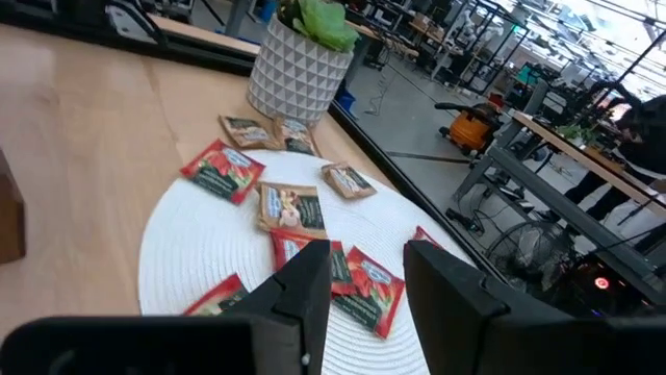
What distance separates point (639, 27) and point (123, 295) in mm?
5242

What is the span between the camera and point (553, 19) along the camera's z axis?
4.13 m

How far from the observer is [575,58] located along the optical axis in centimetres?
404.4

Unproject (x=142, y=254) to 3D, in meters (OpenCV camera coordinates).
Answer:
(-0.138, 0.047, 0.241)

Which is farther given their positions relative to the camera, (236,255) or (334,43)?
(334,43)

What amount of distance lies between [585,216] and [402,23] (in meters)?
3.88

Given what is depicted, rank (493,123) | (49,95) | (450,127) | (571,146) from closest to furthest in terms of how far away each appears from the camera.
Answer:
(49,95) < (571,146) < (493,123) < (450,127)

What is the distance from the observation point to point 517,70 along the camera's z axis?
4.43 metres

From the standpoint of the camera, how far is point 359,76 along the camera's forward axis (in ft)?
14.16

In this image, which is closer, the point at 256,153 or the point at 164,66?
the point at 256,153

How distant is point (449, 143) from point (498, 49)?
178.1cm

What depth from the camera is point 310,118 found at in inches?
20.24

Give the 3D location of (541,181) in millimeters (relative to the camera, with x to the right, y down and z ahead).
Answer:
(1478, -56, 2376)

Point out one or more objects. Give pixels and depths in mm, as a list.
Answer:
- sachets [291, 206]: 339 mm

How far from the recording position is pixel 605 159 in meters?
2.15

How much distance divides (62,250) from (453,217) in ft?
8.18

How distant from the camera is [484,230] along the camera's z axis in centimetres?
253.1

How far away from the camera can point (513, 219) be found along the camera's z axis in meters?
2.93
